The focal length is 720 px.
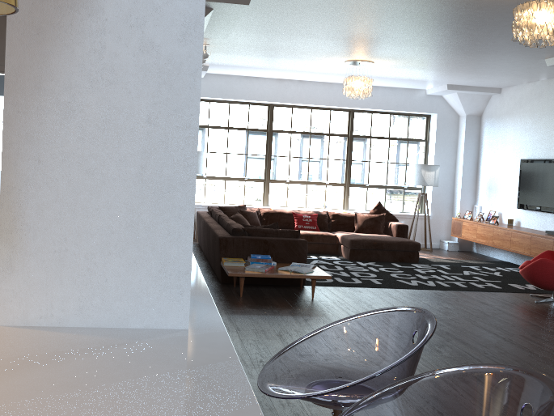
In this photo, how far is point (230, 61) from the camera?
36.9 ft

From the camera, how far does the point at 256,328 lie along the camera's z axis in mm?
6185

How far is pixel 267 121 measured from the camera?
13.5m

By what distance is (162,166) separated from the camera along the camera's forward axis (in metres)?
2.27

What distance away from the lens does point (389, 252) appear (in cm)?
1119

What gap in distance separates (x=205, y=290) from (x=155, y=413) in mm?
1510

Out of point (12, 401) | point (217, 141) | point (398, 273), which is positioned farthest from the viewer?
point (217, 141)

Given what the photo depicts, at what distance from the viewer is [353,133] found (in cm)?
1376

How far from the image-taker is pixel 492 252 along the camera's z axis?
504 inches

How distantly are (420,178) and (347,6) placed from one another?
6.49 m

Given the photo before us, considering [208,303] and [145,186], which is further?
[208,303]

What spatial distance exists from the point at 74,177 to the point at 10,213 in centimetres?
22

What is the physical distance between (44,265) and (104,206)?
0.26m

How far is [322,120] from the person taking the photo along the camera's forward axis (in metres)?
13.7

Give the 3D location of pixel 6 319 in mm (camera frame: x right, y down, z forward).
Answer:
(-841, 346, 2221)

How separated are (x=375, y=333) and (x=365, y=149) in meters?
11.8

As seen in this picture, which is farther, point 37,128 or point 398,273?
point 398,273

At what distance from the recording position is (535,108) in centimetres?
1158

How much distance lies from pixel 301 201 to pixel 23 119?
1156cm

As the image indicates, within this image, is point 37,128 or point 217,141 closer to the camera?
point 37,128

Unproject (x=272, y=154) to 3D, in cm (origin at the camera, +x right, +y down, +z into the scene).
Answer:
(-9, -100, 1350)

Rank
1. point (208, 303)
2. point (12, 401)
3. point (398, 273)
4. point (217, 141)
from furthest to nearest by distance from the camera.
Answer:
point (217, 141) → point (398, 273) → point (208, 303) → point (12, 401)

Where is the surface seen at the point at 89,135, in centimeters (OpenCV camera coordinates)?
(-59, -23, 223)
